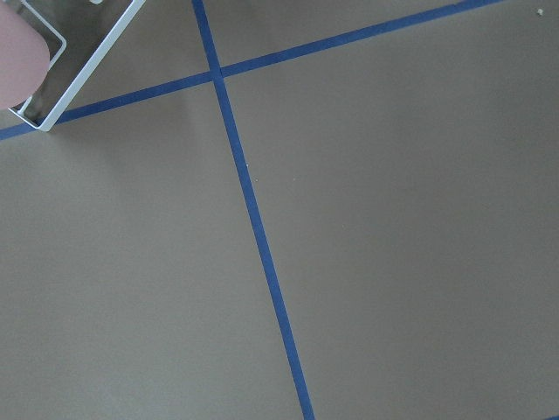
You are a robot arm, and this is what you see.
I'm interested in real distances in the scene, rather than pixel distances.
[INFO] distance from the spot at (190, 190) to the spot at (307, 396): 22 centimeters
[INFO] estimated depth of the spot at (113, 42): 38 centimeters
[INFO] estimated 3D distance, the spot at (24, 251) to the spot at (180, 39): 25 centimeters
